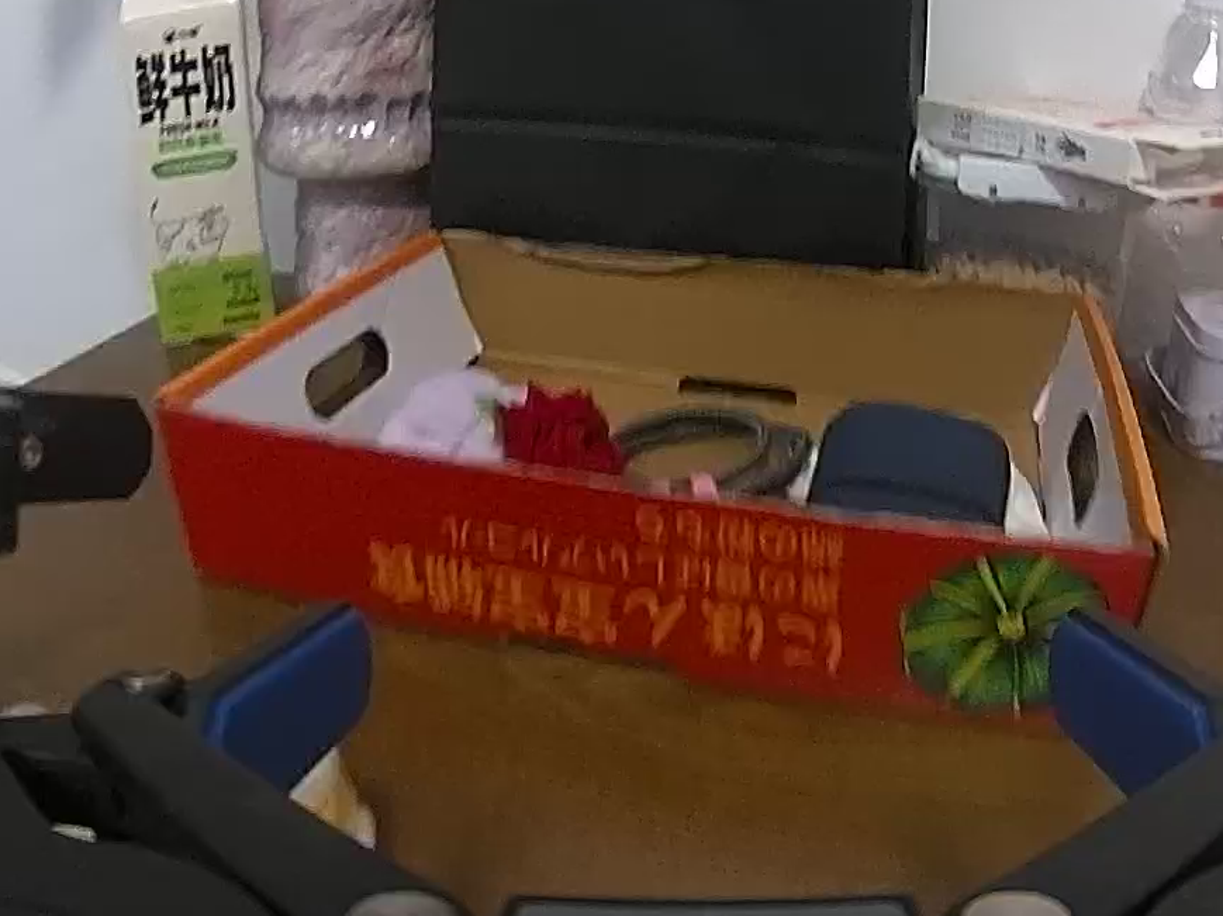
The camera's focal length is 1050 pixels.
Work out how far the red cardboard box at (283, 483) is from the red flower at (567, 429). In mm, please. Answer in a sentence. It's about 100 millimetres.
